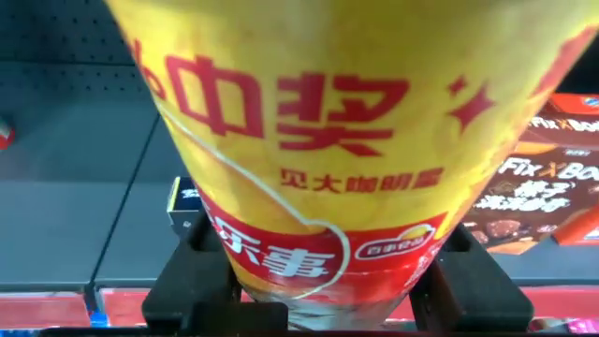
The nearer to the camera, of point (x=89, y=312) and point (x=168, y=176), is point (x=89, y=312).
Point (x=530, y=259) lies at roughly 13.6 inches from the camera.
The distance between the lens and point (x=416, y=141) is 1.6 inches.
